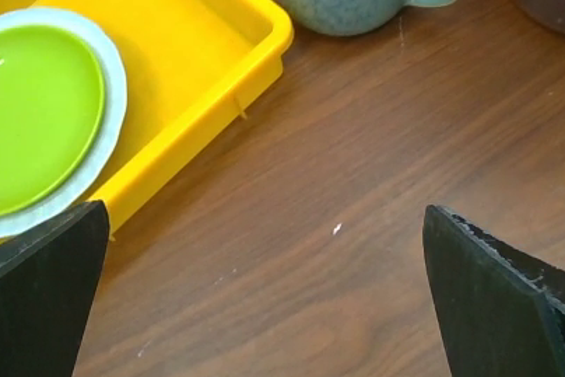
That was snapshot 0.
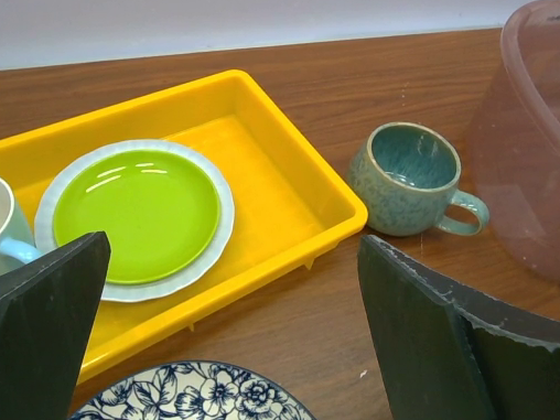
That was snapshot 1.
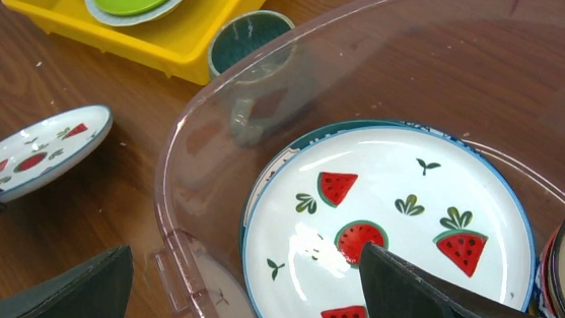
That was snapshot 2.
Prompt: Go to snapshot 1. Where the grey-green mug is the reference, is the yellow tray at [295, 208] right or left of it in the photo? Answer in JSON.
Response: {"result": "left"}

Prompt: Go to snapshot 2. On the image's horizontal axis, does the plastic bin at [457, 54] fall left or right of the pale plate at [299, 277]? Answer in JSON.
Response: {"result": "right"}

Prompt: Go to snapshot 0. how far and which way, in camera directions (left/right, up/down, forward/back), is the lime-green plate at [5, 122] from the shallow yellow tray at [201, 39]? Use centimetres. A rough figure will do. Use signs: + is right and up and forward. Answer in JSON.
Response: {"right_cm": -13, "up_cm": -7, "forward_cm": -4}

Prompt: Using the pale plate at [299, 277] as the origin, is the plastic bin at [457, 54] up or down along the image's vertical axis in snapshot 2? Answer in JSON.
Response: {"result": "up"}

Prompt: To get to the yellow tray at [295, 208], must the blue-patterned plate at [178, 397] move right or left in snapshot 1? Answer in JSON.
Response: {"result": "right"}

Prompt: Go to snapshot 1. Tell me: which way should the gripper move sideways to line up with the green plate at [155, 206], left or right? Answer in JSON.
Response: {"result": "left"}

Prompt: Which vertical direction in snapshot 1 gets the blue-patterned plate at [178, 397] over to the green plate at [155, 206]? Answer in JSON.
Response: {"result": "up"}

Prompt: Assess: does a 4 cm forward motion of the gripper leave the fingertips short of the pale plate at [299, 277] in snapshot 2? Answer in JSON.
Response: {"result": true}

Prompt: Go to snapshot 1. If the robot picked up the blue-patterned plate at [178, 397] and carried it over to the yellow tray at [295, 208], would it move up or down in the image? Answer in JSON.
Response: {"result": "up"}

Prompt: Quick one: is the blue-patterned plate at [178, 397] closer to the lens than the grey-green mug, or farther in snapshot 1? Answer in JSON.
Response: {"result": "closer"}

